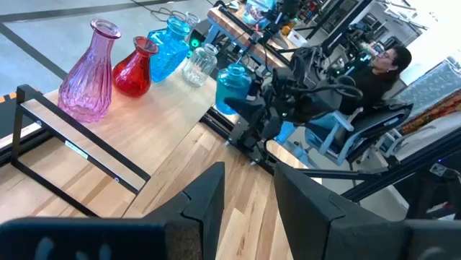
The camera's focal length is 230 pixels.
For someone facing the camera, would it be right to tell them the red vase at (130, 72) is on their left compared to the black frame bar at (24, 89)? -> Yes
Which side of the black frame bar needs a block so the red vase at (130, 72) can't slide sideways into it, right or left, from the camera's view? -> Right
